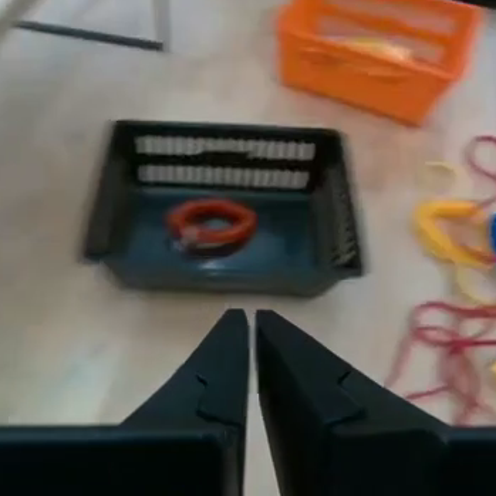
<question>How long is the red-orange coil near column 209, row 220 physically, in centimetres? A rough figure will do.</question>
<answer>Approx. 6cm.</answer>
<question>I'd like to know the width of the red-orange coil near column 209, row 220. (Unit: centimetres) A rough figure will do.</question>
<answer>Approx. 4cm.</answer>
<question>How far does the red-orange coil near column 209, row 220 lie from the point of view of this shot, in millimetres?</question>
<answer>Approx. 323mm.</answer>
